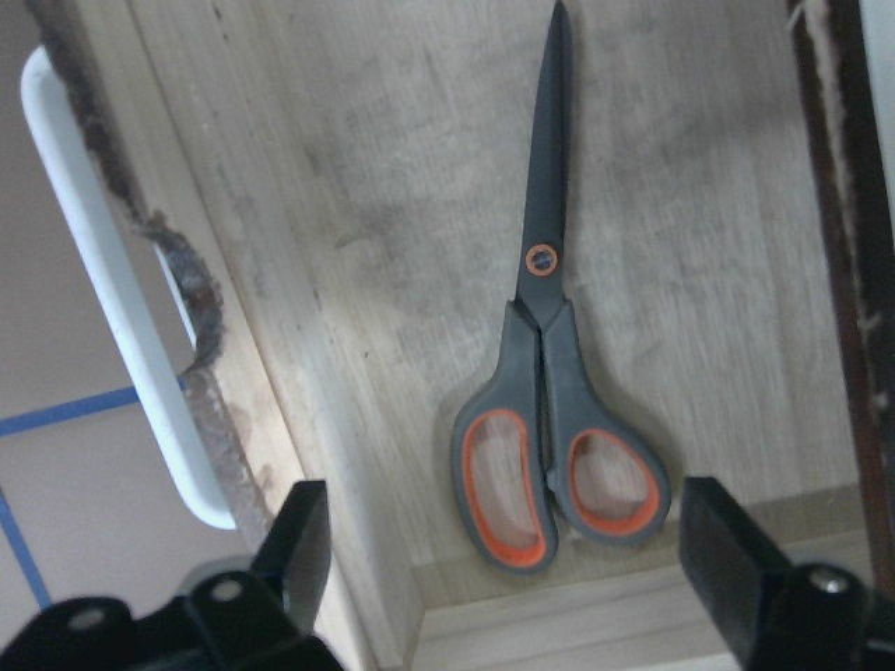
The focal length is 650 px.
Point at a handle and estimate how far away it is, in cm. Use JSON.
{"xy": [505, 406], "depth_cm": 23.3}
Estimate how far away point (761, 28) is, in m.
0.21
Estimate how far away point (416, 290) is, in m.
0.23
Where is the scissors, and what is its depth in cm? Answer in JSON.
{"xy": [539, 392], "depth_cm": 23.1}
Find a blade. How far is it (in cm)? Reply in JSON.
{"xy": [548, 164], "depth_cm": 21.8}
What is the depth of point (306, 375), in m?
0.22
